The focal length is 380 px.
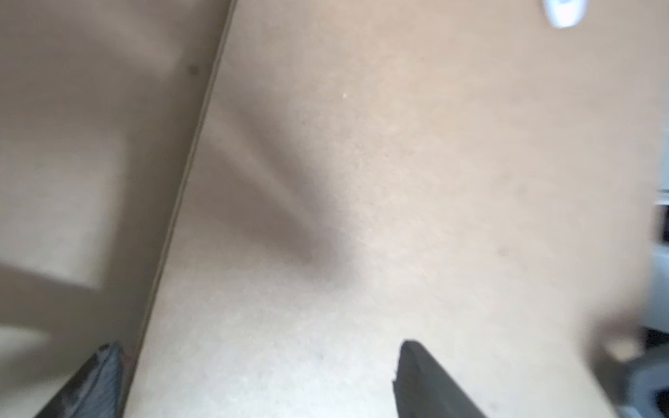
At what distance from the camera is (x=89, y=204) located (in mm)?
81

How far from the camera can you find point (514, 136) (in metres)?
0.168

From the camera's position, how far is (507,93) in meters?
0.161

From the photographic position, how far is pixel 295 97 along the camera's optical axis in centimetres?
10.6

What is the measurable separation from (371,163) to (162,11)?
0.074m

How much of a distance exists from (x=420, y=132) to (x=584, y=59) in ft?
0.366

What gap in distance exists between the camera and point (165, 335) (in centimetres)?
9.4

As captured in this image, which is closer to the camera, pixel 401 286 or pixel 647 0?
pixel 401 286

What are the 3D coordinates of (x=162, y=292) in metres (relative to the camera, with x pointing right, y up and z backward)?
(-0.043, -0.019, -0.092)

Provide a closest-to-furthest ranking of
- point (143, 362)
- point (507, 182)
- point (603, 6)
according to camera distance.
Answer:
point (143, 362) < point (507, 182) < point (603, 6)

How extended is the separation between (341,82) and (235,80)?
0.034 meters

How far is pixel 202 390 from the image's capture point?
102 mm

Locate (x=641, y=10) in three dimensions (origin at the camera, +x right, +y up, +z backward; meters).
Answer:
(0.159, 0.100, -0.226)

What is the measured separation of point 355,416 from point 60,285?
0.098 metres

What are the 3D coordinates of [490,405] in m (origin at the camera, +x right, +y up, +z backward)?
(0.059, -0.071, -0.180)

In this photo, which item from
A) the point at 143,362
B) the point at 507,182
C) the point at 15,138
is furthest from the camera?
the point at 507,182

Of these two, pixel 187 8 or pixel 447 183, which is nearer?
pixel 187 8

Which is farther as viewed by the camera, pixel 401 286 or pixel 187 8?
pixel 401 286

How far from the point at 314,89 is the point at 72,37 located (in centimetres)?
6.4

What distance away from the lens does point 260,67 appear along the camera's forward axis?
9.8 centimetres

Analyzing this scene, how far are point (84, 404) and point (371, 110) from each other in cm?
10.2

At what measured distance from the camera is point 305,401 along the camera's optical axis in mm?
123

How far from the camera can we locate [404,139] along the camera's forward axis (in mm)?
132
